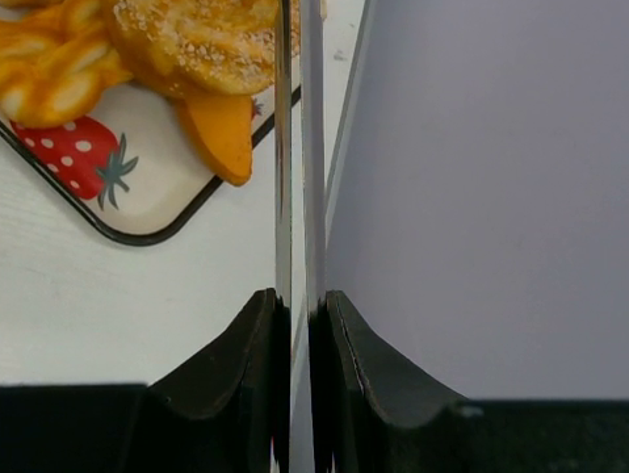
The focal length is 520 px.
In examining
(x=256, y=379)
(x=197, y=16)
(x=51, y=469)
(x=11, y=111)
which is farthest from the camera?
(x=11, y=111)

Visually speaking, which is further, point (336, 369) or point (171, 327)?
point (171, 327)

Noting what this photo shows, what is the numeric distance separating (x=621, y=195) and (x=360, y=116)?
0.280m

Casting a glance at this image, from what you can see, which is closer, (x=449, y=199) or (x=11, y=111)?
(x=11, y=111)

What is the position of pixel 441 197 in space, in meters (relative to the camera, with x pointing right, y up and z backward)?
(0.111, 0.034, -0.451)

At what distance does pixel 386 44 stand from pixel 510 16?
0.485 ft

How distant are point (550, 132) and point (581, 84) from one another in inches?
1.61

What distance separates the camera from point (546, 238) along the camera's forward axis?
373mm

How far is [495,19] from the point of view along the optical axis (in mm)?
465

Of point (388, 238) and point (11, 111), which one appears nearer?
point (11, 111)

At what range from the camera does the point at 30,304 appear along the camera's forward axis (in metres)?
0.325

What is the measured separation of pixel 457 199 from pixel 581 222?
105mm

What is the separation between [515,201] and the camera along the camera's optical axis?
400 millimetres

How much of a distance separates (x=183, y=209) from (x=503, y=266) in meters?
0.244

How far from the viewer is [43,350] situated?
12.98 inches

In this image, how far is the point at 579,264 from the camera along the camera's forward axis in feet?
1.151

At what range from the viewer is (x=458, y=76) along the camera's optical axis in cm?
47.7

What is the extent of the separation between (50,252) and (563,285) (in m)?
0.344

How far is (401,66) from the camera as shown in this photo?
536 millimetres

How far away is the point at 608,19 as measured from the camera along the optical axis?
385 millimetres

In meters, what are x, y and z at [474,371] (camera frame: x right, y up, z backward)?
(0.117, -0.099, -0.385)

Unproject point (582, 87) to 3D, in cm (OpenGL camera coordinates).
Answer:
(20.2, 11.2, -38.5)

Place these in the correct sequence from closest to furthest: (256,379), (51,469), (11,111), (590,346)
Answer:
(51,469)
(256,379)
(11,111)
(590,346)
